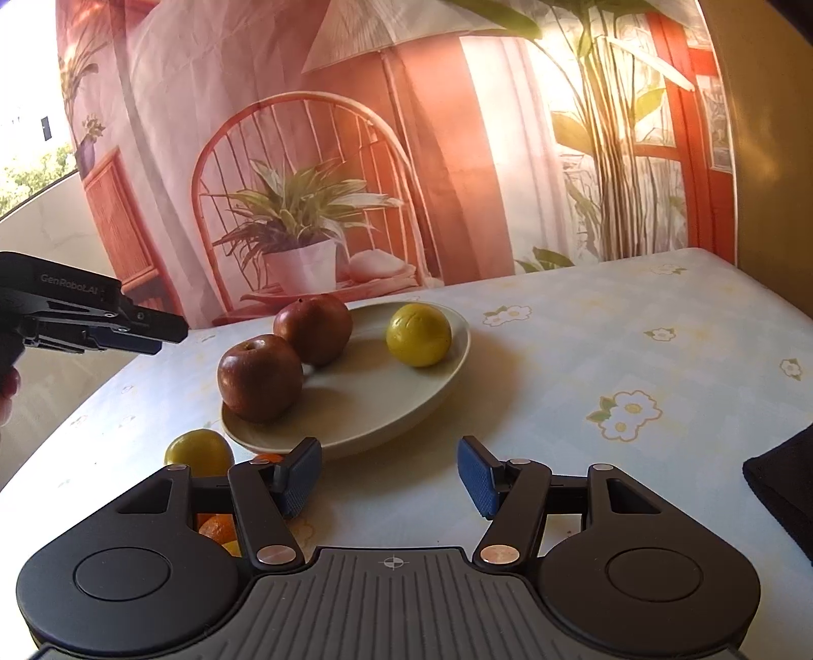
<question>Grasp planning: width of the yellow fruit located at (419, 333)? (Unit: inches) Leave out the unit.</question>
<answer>1.8</answer>
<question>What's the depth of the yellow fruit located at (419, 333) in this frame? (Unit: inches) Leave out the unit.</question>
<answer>10.5</answer>
